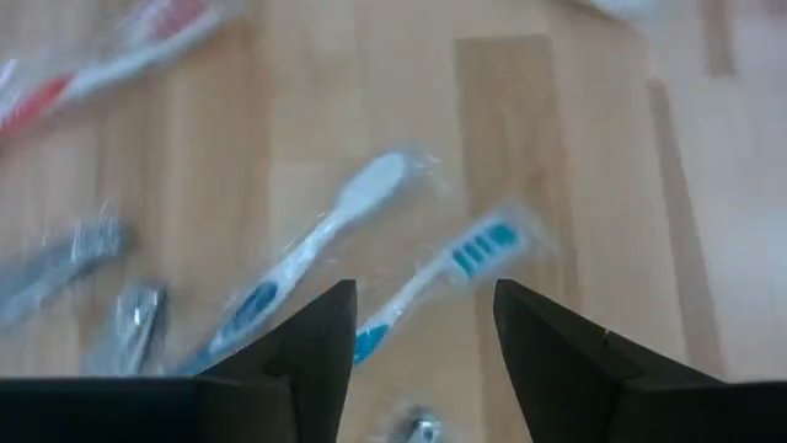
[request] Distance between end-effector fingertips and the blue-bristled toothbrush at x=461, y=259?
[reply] 6.7 centimetres.
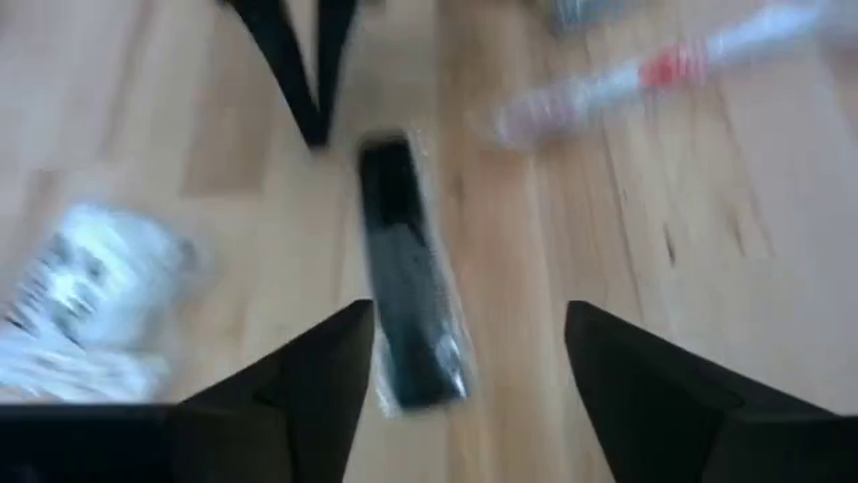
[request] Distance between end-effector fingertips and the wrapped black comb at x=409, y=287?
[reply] 7.9 centimetres.
